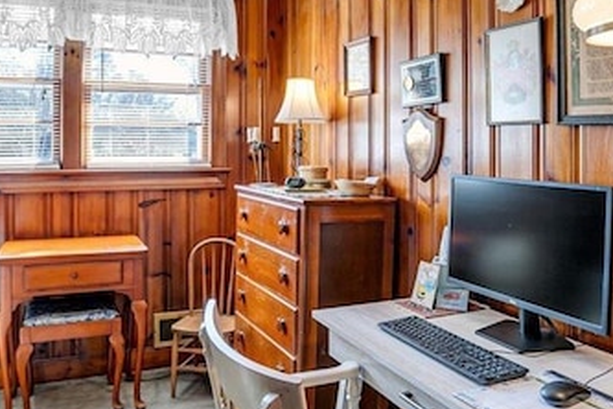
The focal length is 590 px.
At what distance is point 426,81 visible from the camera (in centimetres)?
238

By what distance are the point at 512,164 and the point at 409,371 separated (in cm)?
81

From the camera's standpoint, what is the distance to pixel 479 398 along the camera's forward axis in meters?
1.43

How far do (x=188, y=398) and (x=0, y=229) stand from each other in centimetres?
140

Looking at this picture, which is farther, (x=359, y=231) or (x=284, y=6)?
(x=284, y=6)

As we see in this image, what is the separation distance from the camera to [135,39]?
11.2ft

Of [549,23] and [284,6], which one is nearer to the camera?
[549,23]

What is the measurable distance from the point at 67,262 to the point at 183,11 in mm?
1620

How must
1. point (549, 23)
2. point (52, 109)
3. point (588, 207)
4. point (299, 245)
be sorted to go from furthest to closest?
point (52, 109) → point (299, 245) → point (549, 23) → point (588, 207)

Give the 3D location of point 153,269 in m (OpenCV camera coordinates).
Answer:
(-0.94, 0.39, 3.66)

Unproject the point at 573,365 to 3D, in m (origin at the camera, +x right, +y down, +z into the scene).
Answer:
(0.70, 0.42, 1.63)

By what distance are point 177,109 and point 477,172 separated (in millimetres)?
2113

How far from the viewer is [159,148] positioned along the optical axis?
3.63 m

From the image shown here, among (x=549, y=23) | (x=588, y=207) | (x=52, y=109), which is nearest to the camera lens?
(x=588, y=207)

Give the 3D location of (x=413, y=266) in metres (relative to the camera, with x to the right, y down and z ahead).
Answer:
(0.45, 0.25, 2.54)

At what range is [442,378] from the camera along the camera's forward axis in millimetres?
1556

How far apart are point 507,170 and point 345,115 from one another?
1.19 metres

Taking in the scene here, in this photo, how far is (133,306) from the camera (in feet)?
10.1

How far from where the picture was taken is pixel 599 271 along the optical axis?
1.51 metres

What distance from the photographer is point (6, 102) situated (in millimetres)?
3251

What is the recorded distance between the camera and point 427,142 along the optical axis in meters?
2.38

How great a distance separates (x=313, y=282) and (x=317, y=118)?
0.98 meters

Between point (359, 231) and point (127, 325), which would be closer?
point (359, 231)
